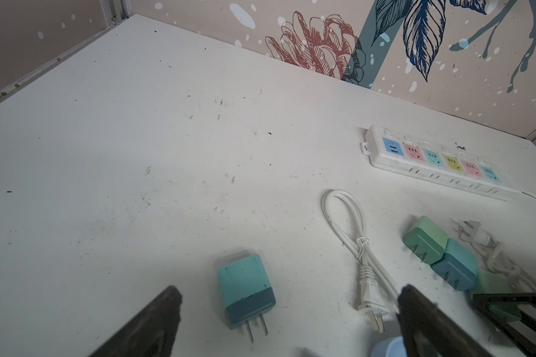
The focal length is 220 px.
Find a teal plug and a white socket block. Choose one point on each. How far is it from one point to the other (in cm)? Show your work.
Teal plug: at (244, 281), depth ~ 19.6 cm
White socket block: at (401, 153), depth ~ 38.4 cm
Gap in the image plane ~ 26.0 cm
Depth gap = 38.4 - 19.6 = 18.8 cm
Straight-line distance = sqrt(gap in the image plane**2 + depth gap**2) = sqrt(26.0**2 + 18.8**2) = 32.1 cm
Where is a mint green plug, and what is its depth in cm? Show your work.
Location: (425, 238)
Edges: (415, 254), (439, 227)
Size in pixels = sqrt((439 - 415)**2 + (254 - 227)**2) = 36 px
Actual size ~ 4.9 cm
Depth = focal length * actual size / size in pixels = 220 * 4.9 / 36 = 29.9 cm
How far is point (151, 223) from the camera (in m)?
0.230
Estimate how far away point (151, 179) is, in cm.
26.0
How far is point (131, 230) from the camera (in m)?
0.222
